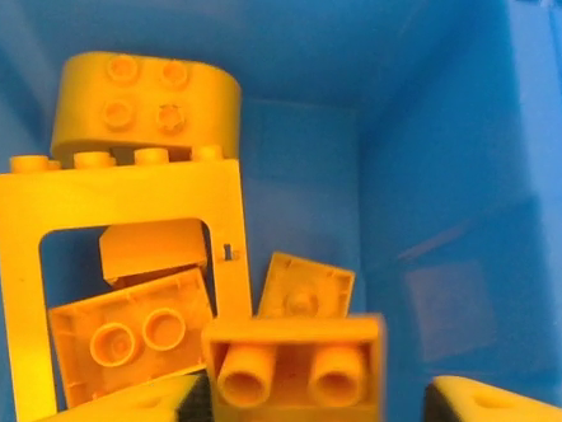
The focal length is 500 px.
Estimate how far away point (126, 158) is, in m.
0.155
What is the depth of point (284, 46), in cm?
16.3
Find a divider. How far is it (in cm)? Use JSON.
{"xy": [546, 163], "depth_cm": 10.1}
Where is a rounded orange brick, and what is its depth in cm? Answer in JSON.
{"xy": [145, 99], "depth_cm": 15.9}
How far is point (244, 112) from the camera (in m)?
0.200
